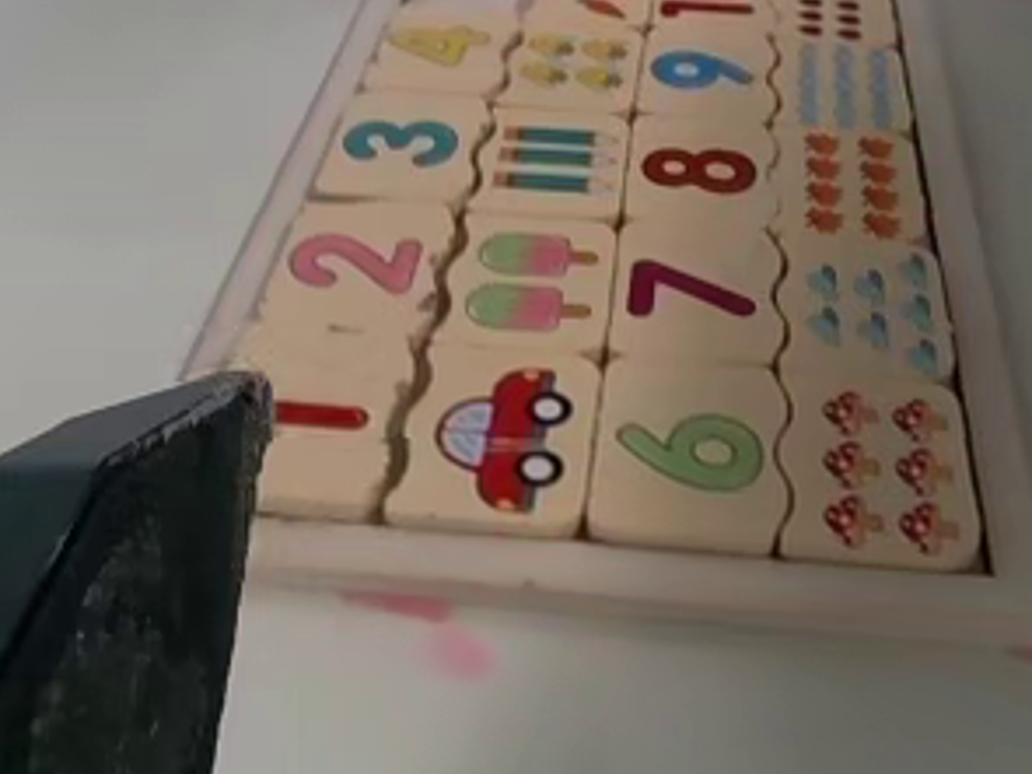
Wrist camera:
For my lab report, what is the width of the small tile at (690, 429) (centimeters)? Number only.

2.7

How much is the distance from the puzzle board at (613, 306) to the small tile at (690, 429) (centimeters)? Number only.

3.1

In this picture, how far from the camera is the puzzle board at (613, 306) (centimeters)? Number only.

23.2

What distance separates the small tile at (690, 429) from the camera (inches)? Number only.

8.3

